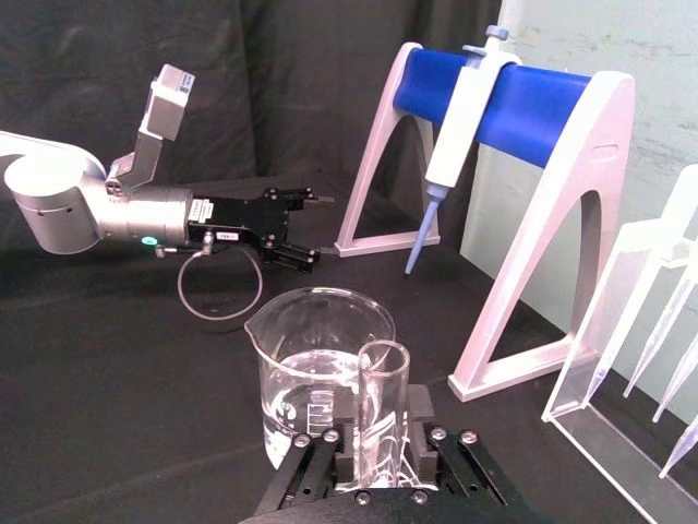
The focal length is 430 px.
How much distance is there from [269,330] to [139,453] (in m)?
0.146

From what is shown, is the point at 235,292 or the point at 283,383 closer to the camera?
the point at 283,383

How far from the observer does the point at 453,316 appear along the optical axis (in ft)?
1.672

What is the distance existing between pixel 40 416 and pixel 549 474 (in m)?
0.412

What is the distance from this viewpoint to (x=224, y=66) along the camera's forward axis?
746 mm

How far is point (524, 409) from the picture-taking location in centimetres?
38.4

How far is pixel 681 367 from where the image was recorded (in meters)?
0.282

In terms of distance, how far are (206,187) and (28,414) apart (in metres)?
0.535

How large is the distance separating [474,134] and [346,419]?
1.061 ft

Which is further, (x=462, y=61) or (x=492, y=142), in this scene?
(x=462, y=61)

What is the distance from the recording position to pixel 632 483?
0.323 meters

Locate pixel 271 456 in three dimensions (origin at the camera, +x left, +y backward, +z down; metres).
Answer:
(0.058, -0.320, 0.145)

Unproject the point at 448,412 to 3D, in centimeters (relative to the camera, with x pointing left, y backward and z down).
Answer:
(-8.9, -38.1, 13.3)

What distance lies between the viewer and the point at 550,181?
30.9cm

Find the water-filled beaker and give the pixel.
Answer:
(316, 378)

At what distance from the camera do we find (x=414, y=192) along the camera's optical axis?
100.1cm

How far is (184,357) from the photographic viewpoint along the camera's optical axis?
417mm

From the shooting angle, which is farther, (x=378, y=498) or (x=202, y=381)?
(x=202, y=381)
